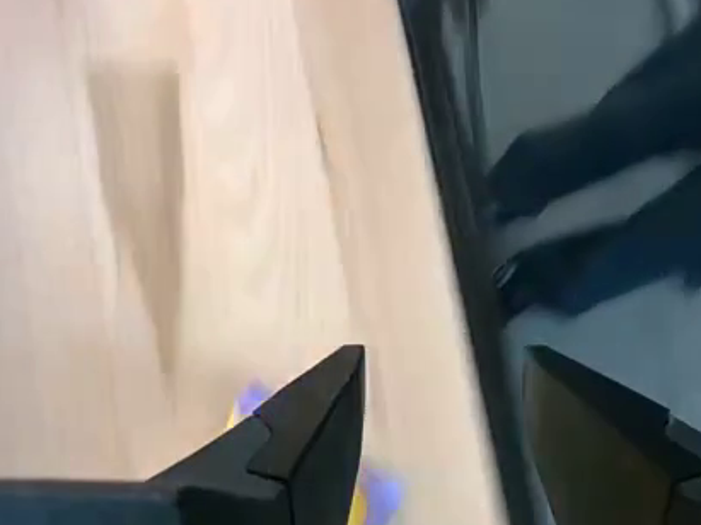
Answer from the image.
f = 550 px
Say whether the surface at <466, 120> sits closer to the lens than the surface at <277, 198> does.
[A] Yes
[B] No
[B]
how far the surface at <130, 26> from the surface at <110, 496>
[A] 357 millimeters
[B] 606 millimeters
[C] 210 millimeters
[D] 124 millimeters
[C]
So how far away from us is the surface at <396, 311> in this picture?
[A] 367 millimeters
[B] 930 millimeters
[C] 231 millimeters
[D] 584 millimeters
[C]
